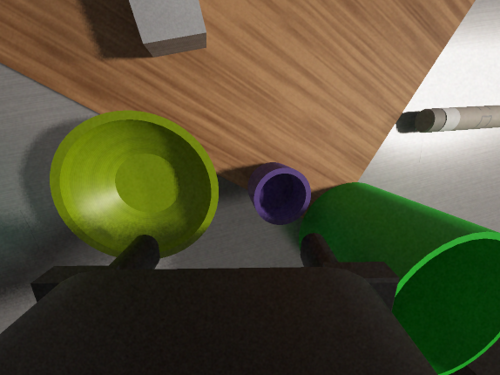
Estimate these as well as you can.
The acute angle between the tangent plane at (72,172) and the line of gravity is 38 degrees.
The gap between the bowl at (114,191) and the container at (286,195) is 2.0 cm.
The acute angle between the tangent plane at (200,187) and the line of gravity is 45 degrees.
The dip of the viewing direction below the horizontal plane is 72 degrees.
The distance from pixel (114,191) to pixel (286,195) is 10.5 cm.
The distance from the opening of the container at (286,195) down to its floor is 2.1 cm.
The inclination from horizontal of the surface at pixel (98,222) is 47 degrees.
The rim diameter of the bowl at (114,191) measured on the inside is 7.2 cm.
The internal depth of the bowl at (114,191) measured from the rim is 1.8 cm.
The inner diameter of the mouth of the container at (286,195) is 2.8 cm.
